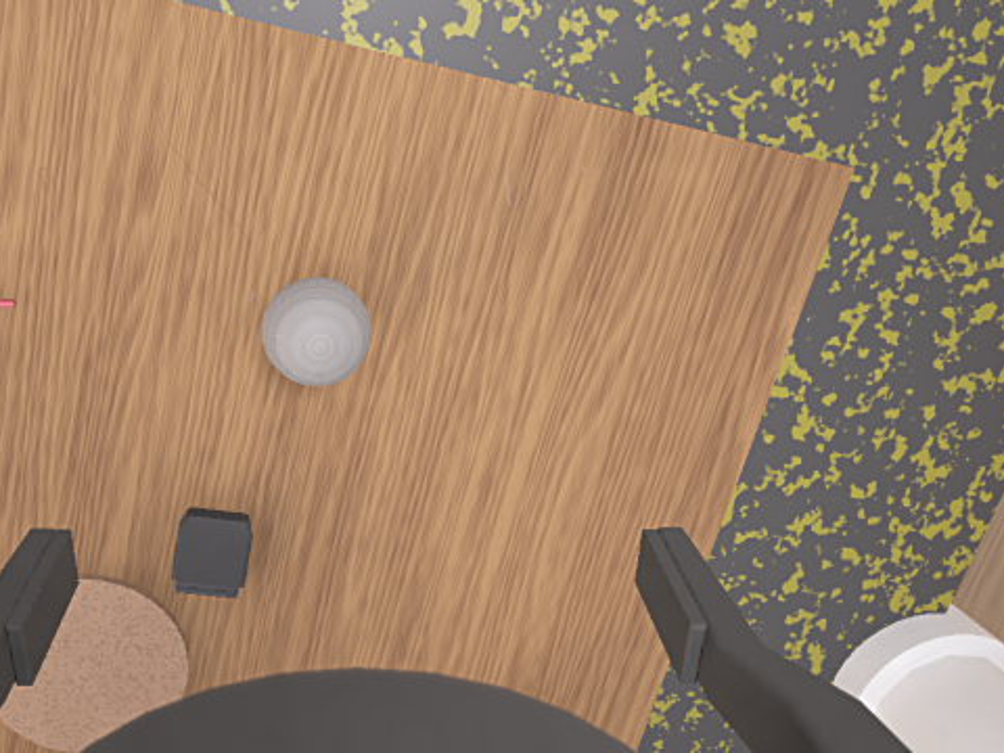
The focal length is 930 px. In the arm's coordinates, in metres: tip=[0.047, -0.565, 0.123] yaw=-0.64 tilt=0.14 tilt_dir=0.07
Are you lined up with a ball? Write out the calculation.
Ball: pixel (316, 331)
Going straight down, the gripper lands at: (302, 294)
Gap right in the picture ≈ 0.005 m
Gap up in the picture ≈ -0.011 m
Picture right, in the arm's axes = (cos(yaw), sin(yaw)) = (cos(-0.64), sin(-0.64)) = (0.802, -0.597)
Picture up, in the arm's axes = (-sin(yaw), cos(yaw)) = (0.597, 0.802)
Move = gap right · picture right + gap up · picture up = 0.005 · (0.802, -0.597) + (-0.011) · (0.597, 0.802) = (-0.003, -0.012) m
Goal = tip + move = (0.047, -0.565) + (-0.003, -0.012) = (0.044, -0.577) m
Distance to move = √((-0.003)² + (-0.012)²) = 0.012 m
Lined up (within 0.02 m)? 0.012 < 0.02, so yes
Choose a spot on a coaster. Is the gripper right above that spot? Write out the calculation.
Coaster: pixel (101, 668)
Going straight down, the gripper lands at: (302, 294)
Gap right in the picture ≈ -0.087 m
Gap up in the picture ≈ -0.166 m
Picture right, in the arm's axes = (cos(yaw), sin(yaw)) = (cos(-0.64), sin(-0.64)) = (0.802, -0.597)
Picture up, in the arm's axes = (-sin(yaw), cos(yaw)) = (0.597, 0.802)
Move = gap right · picture right + gap up · picture up = -0.087 · (0.802, -0.597) + (-0.166) · (0.597, 0.802) = (-0.169, -0.081) m
Goal = tip + move = (0.047, -0.565) + (-0.169, -0.081) = (-0.122, -0.646) m
Distance to move = √((-0.169)² + (-0.081)²) = 0.187 m
Lined up (within 0.02 m)? 0.187 ≥ 0.02, so no
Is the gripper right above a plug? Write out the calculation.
Plug: pixel (212, 553)
Going straight down, the gripper lands at: (302, 294)
Gap right in the picture ≈ -0.038 m
Gap up in the picture ≈ -0.112 m
Picture right, in the arm's axes = (cos(yaw), sin(yaw)) = (cos(-0.64), sin(-0.64)) = (0.802, -0.597)
Picture up, in the arm's axes = (-sin(yaw), cos(yaw)) = (0.597, 0.802)
Move = gap right · picture right + gap up · picture up = -0.038 · (0.802, -0.597) + (-0.112) · (0.597, 0.802) = (-0.097, -0.067) m
Goal = tip + move = (0.047, -0.565) + (-0.097, -0.067) = (-0.050, -0.632) m
Distance to move = √((-0.097)² + (-0.067)²) = 0.118 m
Lined up (within 0.02 m)? 0.118 ≥ 0.02, so no
